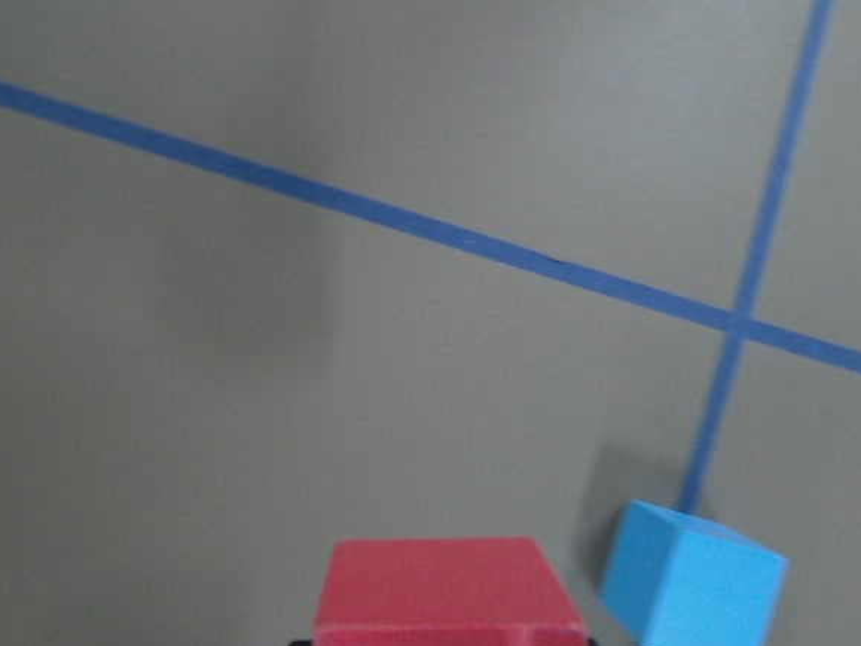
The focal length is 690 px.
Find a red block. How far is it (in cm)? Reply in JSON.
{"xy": [397, 594], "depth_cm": 13.9}
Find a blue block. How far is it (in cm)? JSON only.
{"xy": [692, 587], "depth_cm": 27.2}
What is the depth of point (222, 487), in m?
0.304
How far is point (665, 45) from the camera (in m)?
0.327
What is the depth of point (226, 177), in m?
0.306
